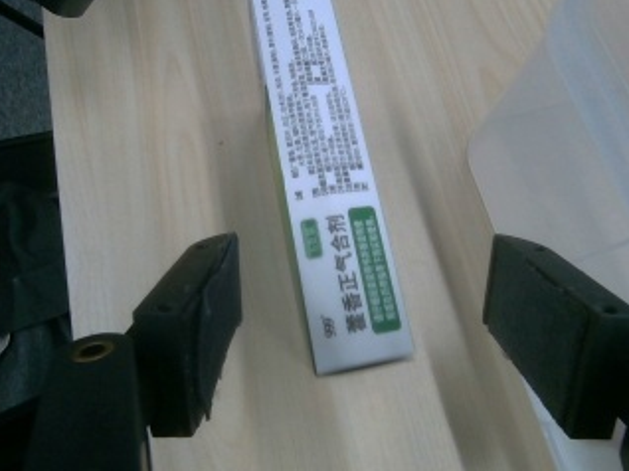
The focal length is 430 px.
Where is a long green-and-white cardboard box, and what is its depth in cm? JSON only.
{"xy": [331, 183], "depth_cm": 12.3}
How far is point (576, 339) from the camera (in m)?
0.071
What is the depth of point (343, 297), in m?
0.115
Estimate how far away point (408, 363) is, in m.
0.206
